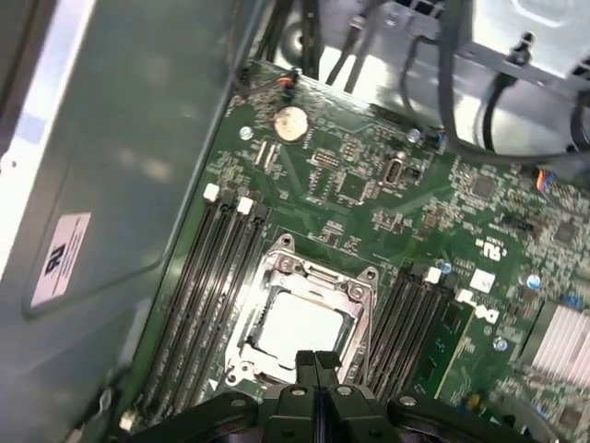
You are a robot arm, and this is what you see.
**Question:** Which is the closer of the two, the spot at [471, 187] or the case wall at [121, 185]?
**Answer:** The closer one is the case wall at [121, 185].

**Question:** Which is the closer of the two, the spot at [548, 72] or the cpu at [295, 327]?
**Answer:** The closer one is the spot at [548, 72].

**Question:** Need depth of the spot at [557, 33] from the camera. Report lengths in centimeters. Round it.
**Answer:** 14 centimeters from the camera.

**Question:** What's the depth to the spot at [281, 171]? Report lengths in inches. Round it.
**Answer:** Depth: 9 inches.

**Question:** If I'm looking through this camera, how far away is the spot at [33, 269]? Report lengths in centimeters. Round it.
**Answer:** 10 centimeters, roughly.

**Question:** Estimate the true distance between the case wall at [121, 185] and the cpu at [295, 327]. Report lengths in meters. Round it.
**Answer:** Just about 0.13 meters.

